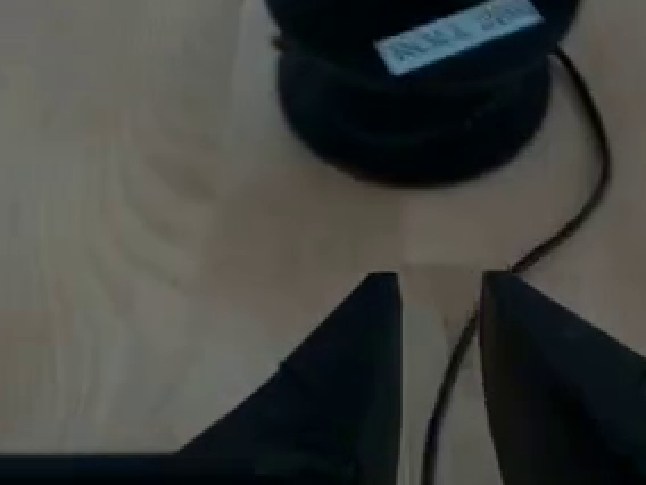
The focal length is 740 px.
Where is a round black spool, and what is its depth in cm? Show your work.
Position in the image: (421, 128)
Edges: (280, 41), (564, 31)
Span in the image = sqrt((564 - 280)**2 + (41 - 31)**2) = 284 px
True span ~ 5.7 cm
Depth = focal length * true span / span in the image = 740 * 5.7 / 284 = 14.9 cm
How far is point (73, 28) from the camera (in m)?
0.19
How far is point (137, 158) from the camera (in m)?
0.17
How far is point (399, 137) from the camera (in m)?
0.16
